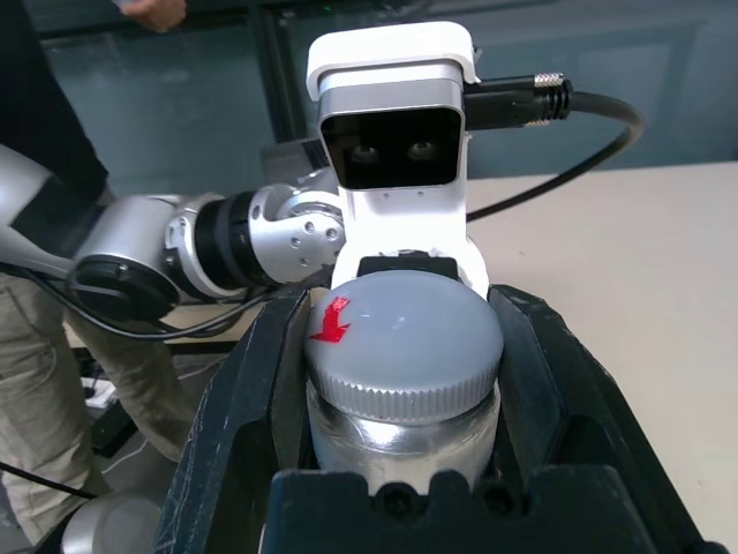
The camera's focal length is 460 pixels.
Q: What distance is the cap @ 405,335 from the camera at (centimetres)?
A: 11.4 centimetres.
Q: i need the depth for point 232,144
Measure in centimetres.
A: Approximately 107.0 centimetres.
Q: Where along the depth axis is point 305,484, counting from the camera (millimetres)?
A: Somewhere near 62 millimetres.
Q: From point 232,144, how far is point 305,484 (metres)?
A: Estimated: 1.104 metres.
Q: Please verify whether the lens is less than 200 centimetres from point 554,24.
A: Yes.
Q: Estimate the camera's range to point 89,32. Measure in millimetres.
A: Roughly 971 millimetres.
